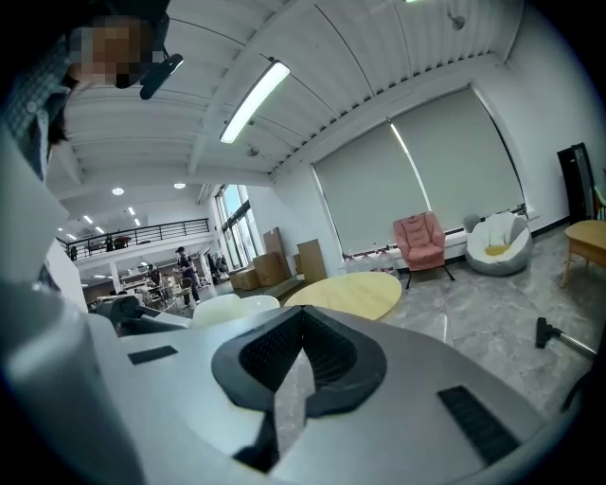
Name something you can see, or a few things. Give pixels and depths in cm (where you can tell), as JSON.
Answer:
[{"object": "table", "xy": [347, 294]}, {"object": "pink armchair", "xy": [420, 241], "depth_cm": 151.3}]

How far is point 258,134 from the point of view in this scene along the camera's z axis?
190.2 cm

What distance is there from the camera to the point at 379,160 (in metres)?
1.861

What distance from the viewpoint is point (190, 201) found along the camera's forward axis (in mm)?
4572

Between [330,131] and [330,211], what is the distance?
4.611 ft

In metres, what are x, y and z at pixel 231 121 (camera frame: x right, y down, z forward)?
(-0.759, -1.231, 1.172)

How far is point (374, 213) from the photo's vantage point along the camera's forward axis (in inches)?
81.96

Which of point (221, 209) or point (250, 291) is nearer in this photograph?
point (250, 291)

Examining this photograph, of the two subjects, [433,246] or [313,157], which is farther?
[313,157]

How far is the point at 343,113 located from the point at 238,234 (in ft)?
14.891

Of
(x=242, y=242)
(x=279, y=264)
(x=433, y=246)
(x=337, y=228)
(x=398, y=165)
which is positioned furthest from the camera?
(x=242, y=242)

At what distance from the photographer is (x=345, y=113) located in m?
1.831

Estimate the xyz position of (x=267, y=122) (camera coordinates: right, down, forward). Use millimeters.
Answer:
(-519, -1672, 1713)

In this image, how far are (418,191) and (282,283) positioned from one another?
9.355 feet

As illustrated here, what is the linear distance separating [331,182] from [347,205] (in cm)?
52.5

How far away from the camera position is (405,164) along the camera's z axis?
162.4 cm

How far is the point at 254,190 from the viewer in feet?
12.251

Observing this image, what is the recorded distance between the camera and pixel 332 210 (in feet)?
8.467
